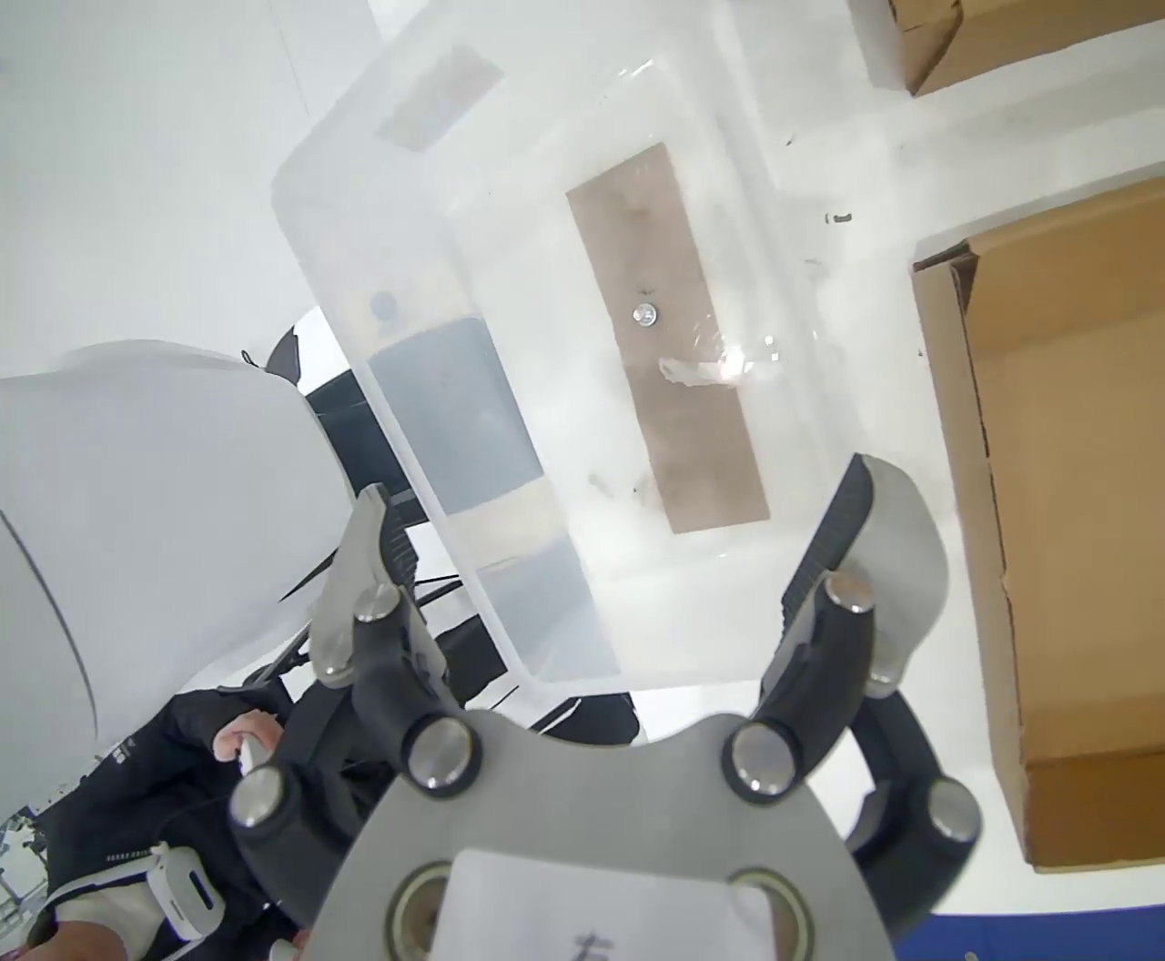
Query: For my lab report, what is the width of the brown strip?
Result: 5.6 cm
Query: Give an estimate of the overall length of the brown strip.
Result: 21.6 cm
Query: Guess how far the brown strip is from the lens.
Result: 26.5 cm
